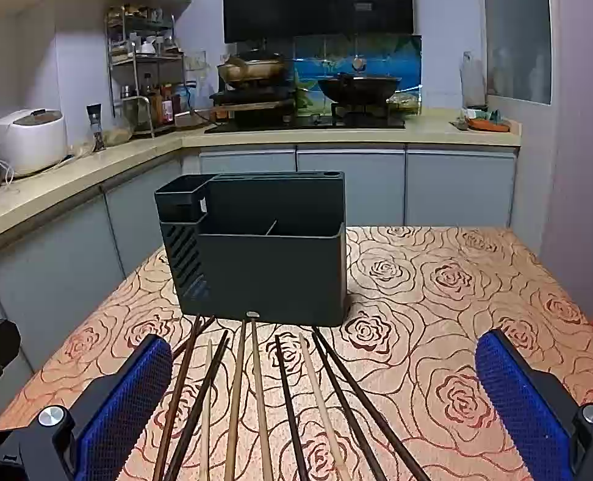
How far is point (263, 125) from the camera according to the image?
1357 mm

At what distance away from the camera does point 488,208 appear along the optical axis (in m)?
1.161

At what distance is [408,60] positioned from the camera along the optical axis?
1.511 m

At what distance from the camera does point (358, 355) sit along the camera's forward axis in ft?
1.229

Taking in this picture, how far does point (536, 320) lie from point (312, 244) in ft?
0.948

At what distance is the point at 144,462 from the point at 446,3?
72.83 inches

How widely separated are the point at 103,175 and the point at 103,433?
100.2 centimetres

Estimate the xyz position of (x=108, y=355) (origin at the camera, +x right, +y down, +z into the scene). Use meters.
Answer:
(-0.225, 0.136, 0.392)

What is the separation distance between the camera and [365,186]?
1.234m

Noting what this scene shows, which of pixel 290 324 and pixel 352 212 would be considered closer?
pixel 290 324

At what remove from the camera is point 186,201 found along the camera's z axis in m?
0.395

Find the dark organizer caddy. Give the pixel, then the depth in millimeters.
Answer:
(266, 260), 404 millimeters

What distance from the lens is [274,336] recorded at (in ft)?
1.361

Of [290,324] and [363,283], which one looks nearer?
[290,324]

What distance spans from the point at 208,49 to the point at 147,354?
1905mm

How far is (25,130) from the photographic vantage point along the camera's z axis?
0.909 meters

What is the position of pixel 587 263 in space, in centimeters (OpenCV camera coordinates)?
(86.4, 7.3, 87.5)

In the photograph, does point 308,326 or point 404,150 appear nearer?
point 308,326
